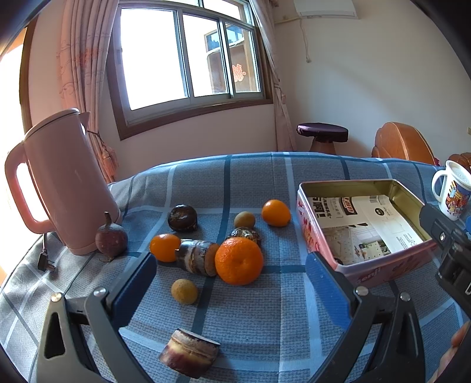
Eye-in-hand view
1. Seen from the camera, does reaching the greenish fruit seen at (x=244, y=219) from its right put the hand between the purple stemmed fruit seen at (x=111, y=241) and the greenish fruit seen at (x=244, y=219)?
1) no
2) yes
1) no
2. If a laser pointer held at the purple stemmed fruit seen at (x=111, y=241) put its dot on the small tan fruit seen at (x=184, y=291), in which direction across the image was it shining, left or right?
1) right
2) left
1) right
